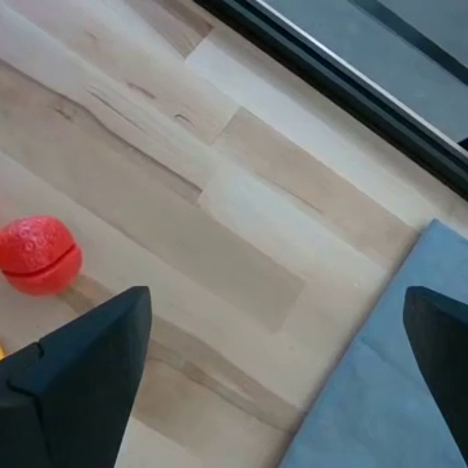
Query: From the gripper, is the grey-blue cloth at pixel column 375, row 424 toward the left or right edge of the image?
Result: right
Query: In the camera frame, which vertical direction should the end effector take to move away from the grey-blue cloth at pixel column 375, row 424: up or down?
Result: up
